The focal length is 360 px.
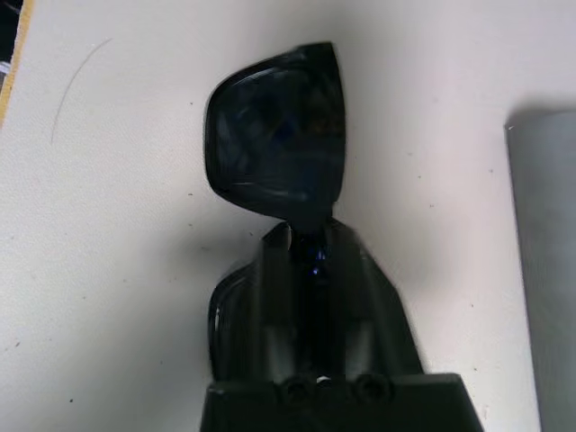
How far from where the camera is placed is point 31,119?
0.130m

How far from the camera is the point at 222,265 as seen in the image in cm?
13.7

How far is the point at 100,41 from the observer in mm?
138

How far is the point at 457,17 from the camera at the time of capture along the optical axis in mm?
177

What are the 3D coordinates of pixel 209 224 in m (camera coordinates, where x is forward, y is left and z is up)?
(0.138, 0.029, -0.003)

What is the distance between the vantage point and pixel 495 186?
0.171 meters

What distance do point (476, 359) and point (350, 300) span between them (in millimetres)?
109

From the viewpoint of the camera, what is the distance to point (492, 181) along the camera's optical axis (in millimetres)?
171

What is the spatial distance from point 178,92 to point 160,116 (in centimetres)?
1.3

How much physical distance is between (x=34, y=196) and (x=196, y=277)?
0.065m

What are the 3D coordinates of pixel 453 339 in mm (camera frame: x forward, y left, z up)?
(156, -75, -55)

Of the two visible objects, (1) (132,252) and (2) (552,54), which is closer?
(1) (132,252)

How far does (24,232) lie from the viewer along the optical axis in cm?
12.4

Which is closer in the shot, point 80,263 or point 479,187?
point 80,263

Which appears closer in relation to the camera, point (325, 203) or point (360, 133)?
point (325, 203)

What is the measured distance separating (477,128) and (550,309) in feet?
0.289

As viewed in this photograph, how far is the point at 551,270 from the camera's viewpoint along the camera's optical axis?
0.150m

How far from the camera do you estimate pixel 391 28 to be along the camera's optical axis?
16.8cm

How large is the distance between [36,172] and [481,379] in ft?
0.661

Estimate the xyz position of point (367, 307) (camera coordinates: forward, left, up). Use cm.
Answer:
(8.4, -2.0, -2.2)

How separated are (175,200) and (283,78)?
0.061m
